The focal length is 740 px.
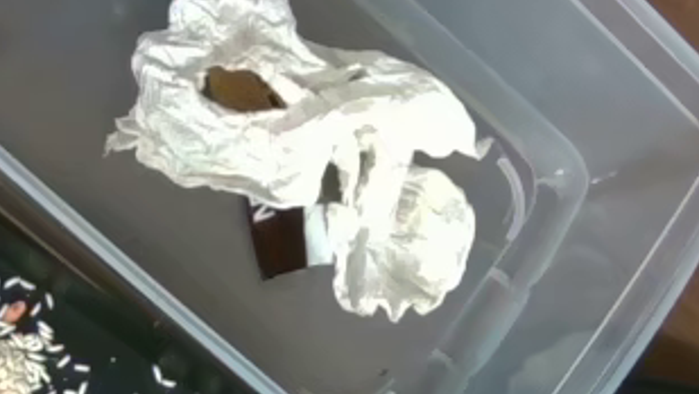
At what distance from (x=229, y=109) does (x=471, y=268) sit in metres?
0.134

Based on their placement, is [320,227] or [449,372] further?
[449,372]

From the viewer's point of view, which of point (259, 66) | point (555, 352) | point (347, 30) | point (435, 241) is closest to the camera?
point (555, 352)

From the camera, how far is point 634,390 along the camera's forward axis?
341mm

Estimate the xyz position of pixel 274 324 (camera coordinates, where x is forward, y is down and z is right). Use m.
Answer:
(0.306, 0.054, -0.032)

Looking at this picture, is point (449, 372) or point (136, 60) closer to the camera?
point (136, 60)

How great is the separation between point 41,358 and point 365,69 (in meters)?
0.167

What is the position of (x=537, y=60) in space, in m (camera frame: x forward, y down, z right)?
(0.326, -0.057, 0.078)

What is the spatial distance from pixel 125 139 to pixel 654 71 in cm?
20.1

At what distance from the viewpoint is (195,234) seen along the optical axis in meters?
0.306

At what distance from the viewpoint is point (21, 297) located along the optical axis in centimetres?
27.9

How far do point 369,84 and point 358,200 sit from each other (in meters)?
0.044

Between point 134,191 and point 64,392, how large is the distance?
0.087m

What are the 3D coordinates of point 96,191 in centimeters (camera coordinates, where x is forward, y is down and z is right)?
(29.8, -0.2, -10.5)

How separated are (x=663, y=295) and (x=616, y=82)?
9.4 centimetres

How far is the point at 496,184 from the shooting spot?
353 millimetres

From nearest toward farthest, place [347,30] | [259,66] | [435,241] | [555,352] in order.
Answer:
[555,352] < [259,66] < [435,241] < [347,30]

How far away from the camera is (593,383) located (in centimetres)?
23.1

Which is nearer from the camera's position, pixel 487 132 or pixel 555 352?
pixel 555 352

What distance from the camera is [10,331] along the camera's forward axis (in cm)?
27.4

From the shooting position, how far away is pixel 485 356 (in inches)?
12.72

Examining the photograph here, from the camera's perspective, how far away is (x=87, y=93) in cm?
30.7

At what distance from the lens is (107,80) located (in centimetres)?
31.1
